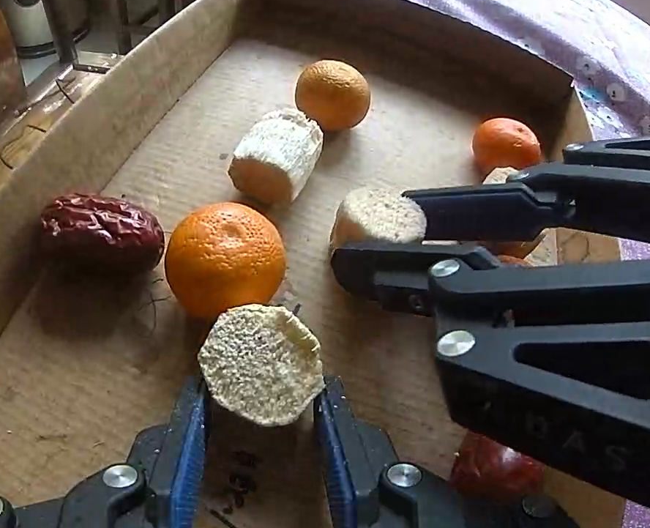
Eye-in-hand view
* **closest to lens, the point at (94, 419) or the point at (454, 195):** The point at (94, 419).
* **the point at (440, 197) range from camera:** 14.7 cm.
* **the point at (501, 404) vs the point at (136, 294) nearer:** The point at (501, 404).
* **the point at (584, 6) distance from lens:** 48.2 cm.
